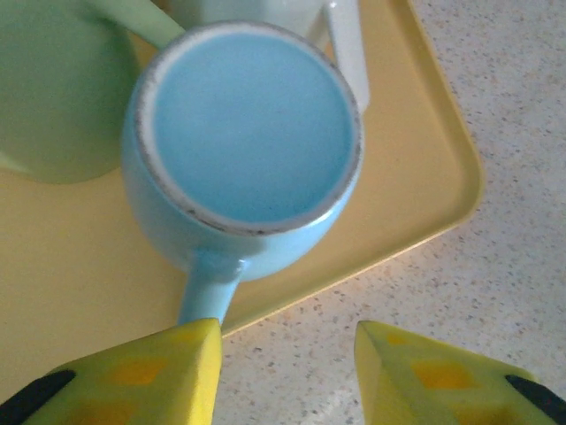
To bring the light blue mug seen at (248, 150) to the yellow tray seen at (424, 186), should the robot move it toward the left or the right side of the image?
right
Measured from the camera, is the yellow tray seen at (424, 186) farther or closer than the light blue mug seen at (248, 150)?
farther
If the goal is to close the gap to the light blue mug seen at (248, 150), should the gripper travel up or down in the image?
up
